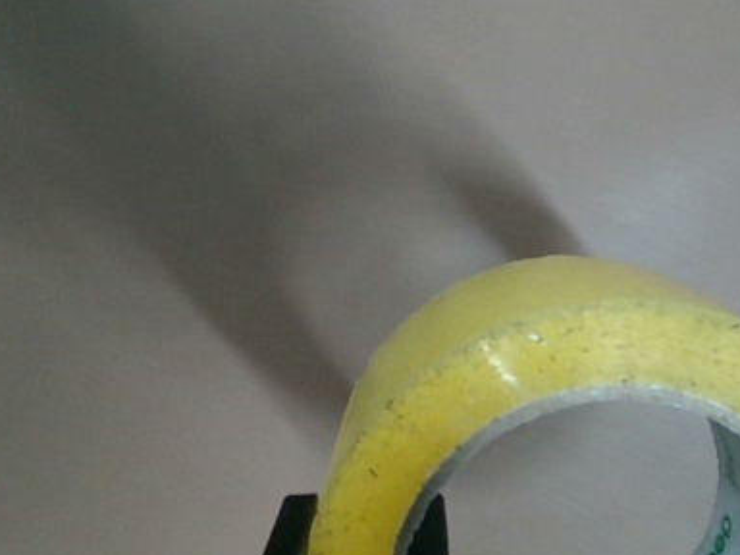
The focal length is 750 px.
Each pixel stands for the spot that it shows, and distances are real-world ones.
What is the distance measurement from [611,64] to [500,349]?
0.156 meters

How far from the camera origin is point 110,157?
0.245 m

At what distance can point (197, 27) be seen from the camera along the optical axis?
0.784ft

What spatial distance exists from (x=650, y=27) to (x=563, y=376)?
164mm

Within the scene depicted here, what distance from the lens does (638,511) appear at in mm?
262

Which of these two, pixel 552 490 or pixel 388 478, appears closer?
pixel 388 478

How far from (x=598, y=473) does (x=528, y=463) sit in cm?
2.5

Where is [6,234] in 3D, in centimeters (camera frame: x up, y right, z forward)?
(1.5, -12.0, 25.3)

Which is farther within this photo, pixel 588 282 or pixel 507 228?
pixel 507 228

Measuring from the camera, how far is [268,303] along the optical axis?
0.254 m

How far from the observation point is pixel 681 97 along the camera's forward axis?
237 mm

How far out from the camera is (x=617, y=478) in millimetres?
260

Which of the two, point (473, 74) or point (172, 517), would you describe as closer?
point (473, 74)

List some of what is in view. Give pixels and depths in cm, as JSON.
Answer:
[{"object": "tape", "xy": [621, 461], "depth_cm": 25.9}]

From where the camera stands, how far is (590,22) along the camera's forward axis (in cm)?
23.4

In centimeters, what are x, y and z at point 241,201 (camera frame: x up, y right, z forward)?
(2.5, -4.2, 24.6)

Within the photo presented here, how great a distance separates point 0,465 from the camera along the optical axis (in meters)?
0.268

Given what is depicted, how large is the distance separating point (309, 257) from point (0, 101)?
0.110 meters
